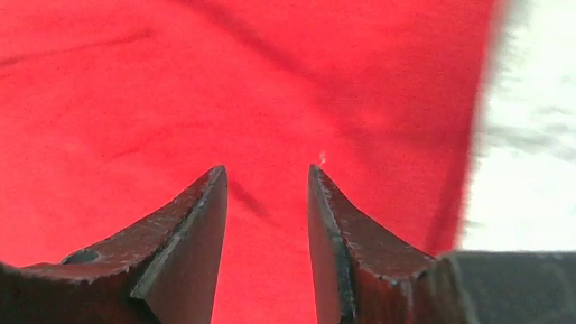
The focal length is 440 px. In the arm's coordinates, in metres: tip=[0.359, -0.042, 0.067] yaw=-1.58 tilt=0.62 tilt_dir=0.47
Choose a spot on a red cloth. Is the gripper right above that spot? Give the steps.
Red cloth: at (101, 58)
Going straight down, the gripper lands at: (308, 127)
Offset right in the image ≈ -0.106 m
Offset up in the image ≈ 0.025 m
Image right, in the arm's axes = (cos(yaw), sin(yaw)) = (cos(-1.58), sin(-1.58)) = (-0.009, -1.000)
Image up, in the arm's axes = (-sin(yaw), cos(yaw)) = (1.000, -0.009)
Move = offset right × image right + offset up × image up = -0.106 × (-0.009, -1.000) + 0.025 × (1.000, -0.009) = (0.026, 0.106) m
Goal = tip + move = (0.359, -0.042) + (0.026, 0.106) = (0.385, 0.064) m
Length of the move = √(0.026² + 0.106²) = 0.109 m
Lined up (within 0.02 m)? 0.109 ≥ 0.02, so no
